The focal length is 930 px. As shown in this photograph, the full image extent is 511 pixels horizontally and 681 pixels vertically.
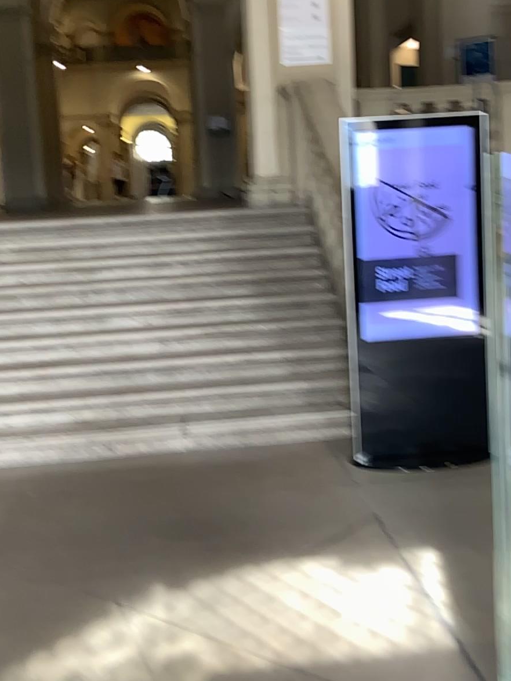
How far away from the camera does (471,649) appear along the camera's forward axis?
300 cm

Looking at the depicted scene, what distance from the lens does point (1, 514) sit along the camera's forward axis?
177 inches

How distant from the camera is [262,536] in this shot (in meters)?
4.07

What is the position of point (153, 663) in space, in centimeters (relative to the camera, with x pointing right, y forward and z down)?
(-32, 304, 103)

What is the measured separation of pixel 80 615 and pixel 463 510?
69.4 inches

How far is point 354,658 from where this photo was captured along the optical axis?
2999 mm

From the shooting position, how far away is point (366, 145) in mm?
4844

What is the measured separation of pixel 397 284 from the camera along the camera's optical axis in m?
4.94

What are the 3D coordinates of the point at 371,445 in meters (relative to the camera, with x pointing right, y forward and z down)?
(0.61, 4.93, 0.55)

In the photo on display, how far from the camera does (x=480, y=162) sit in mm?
4839

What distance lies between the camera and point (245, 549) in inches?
155

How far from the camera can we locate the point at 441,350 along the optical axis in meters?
4.88

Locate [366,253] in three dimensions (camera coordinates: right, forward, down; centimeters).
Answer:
(59, 492, -46)
